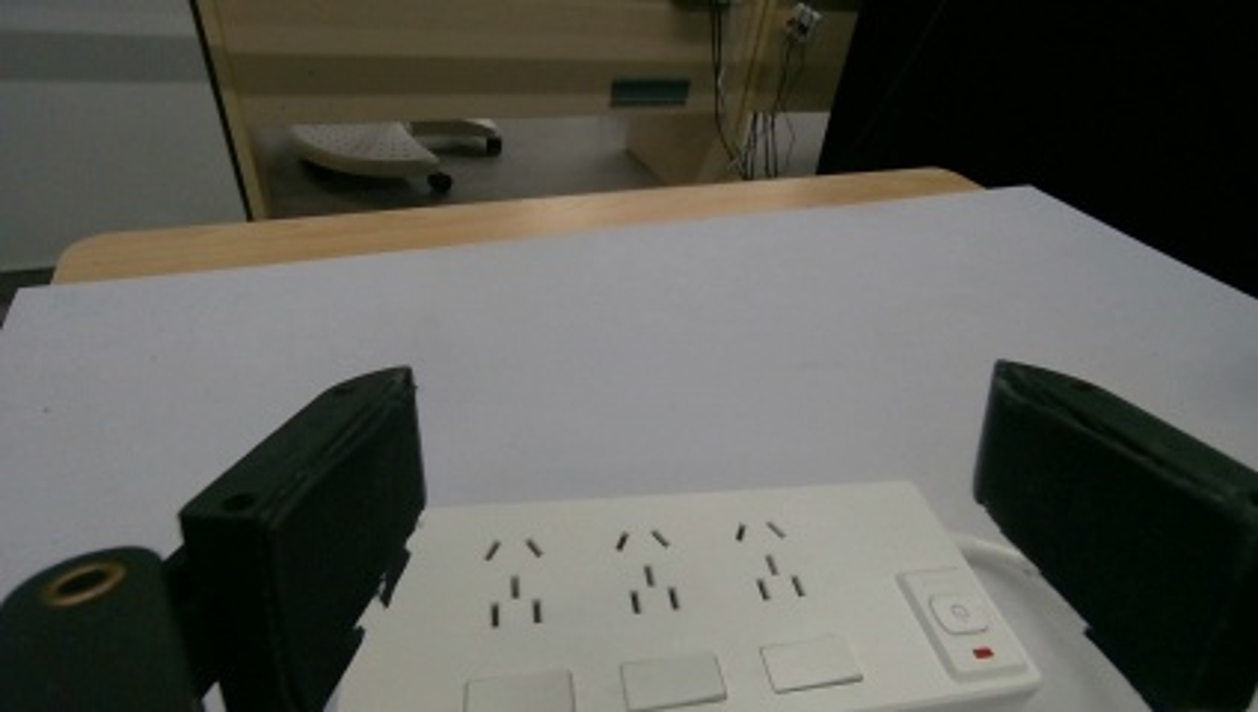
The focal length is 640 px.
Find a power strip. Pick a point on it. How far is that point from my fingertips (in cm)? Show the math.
Where the fingertips would meet: pixel (687, 393), depth ≈ 11.2 cm
Power strip: pixel (752, 600), depth ≈ 21.1 cm
Forward = object depth − fingertip depth = 21.1 − 11.2 = 9.9 cm
Right of the fingertips ≈ 3.1 cm
Down from the fingertips ≈ 7.4 cm
Total distance = √(forward² + right² + down²) = √(9.9² + 3.1² + 7.4²) = 12.7 cm
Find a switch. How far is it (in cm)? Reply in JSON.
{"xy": [814, 663], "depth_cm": 19.6}
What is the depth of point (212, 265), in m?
0.387
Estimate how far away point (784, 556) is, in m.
0.226
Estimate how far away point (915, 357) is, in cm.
37.8
